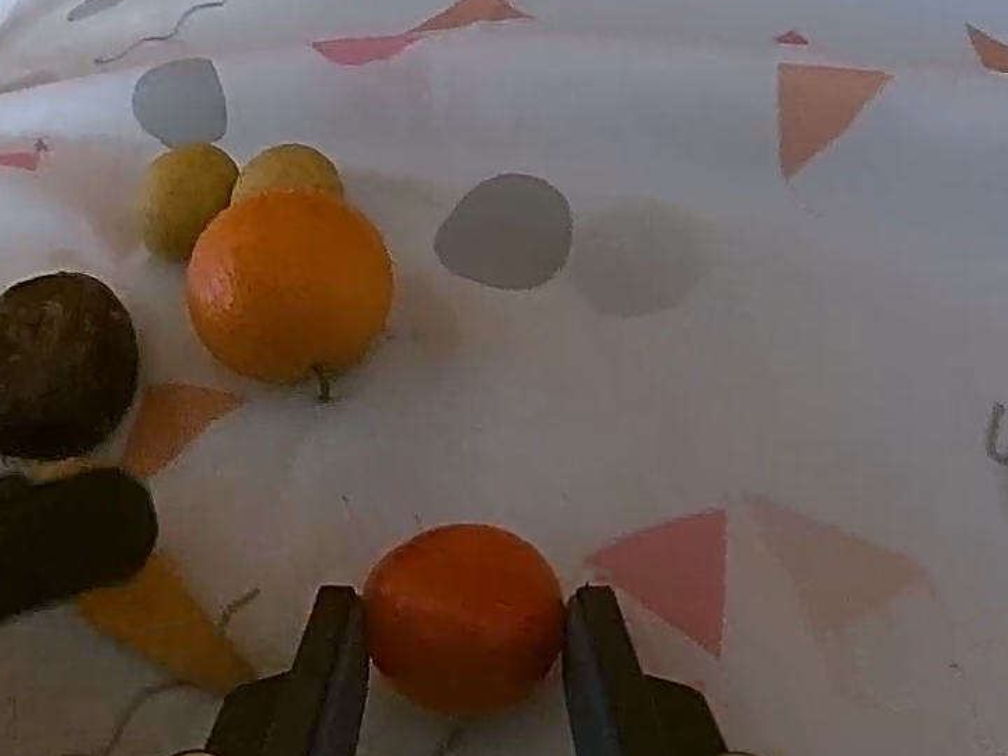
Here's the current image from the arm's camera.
1. I need the actual distance from the small orange fruit @ (290, 279) to the red tomato @ (462, 606), not the on-screen one. (Unit: inches) Round it.
3 in
